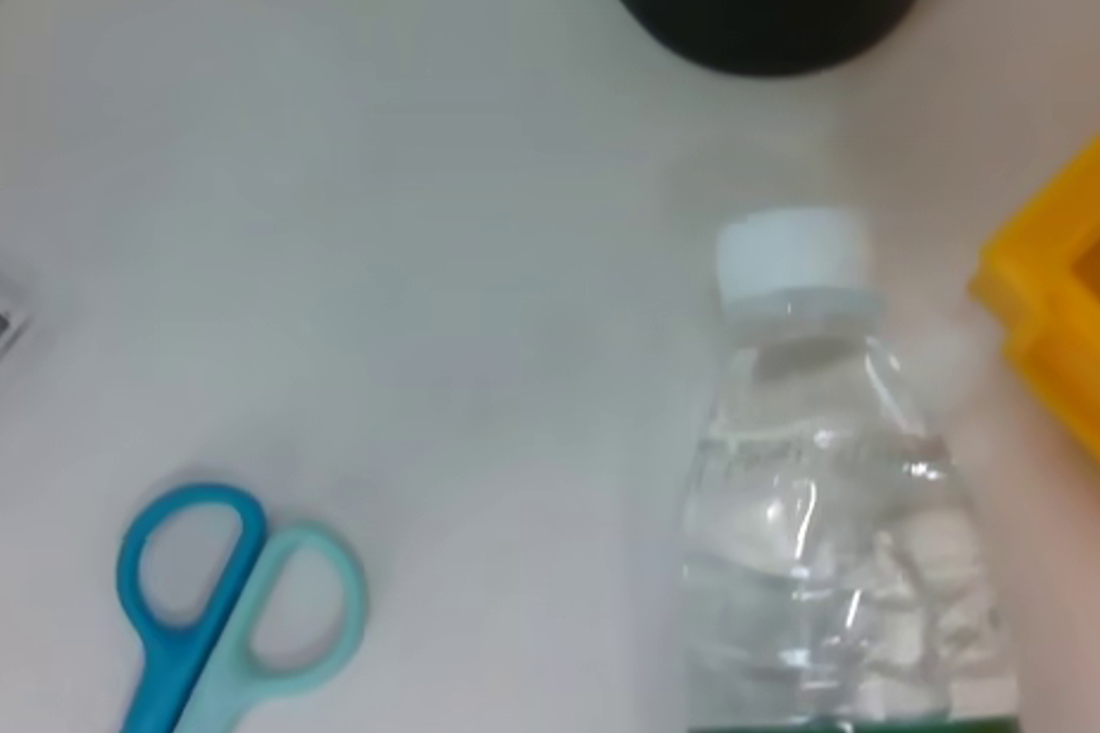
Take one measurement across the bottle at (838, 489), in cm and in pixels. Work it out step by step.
Physical size ≈ 5.3 cm
Opposite edges: (686, 489), (963, 489)
Apparent size = 963 - 686 = 277 px
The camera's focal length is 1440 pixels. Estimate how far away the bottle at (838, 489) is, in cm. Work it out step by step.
Distance = focal length · physical size / apparent size = 1440 · 5.3 / 277 = 27.6 cm
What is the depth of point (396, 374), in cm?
31.5
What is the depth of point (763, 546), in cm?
26.6
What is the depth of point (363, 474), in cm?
30.8
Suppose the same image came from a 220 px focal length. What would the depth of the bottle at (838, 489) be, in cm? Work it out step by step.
Distance = focal length · physical size / apparent size = 220 · 5.3 / 277 = 4.2 cm
